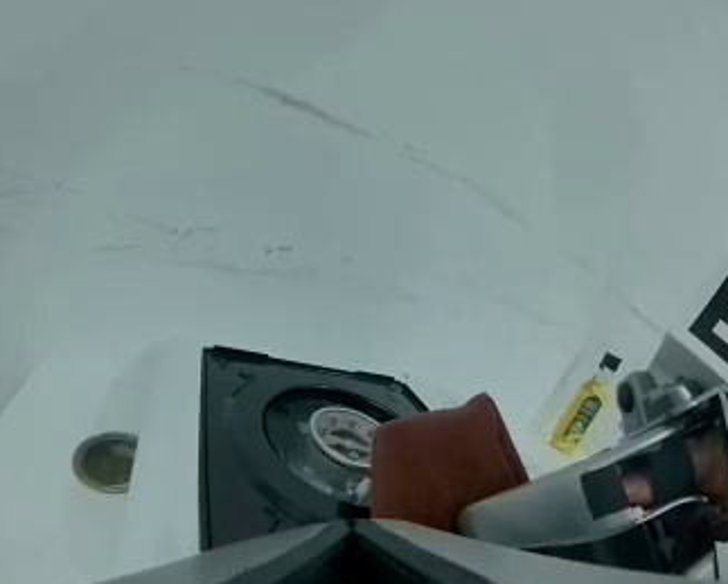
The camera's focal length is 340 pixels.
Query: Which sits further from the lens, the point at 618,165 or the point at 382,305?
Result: The point at 618,165
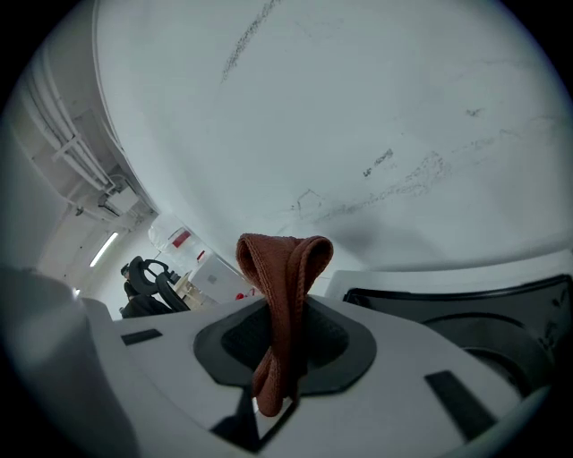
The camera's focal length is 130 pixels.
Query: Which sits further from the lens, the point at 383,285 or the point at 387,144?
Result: The point at 383,285
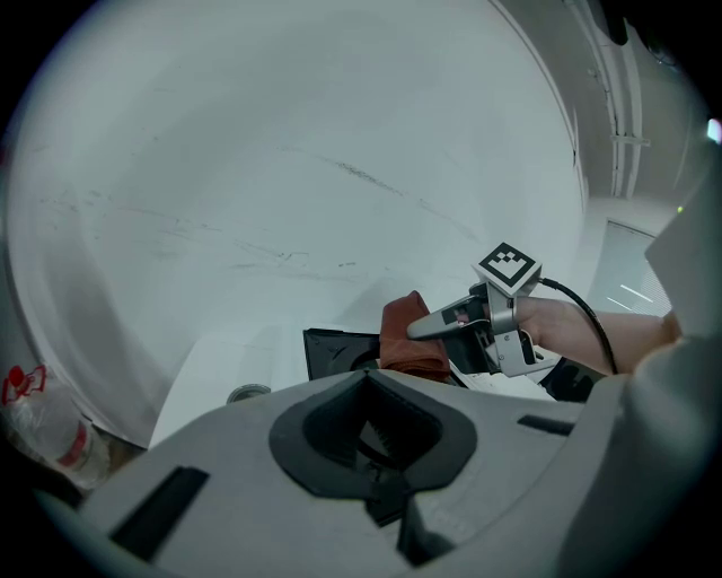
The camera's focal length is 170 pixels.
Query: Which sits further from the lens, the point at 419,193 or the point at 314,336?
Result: The point at 419,193
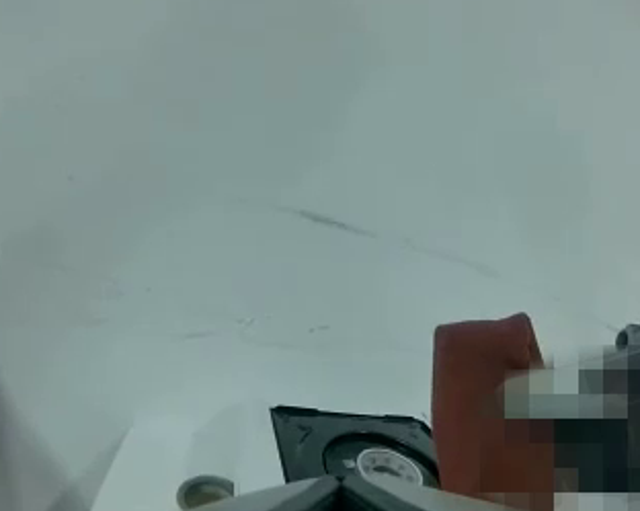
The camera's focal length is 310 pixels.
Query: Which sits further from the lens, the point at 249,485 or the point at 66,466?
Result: The point at 66,466
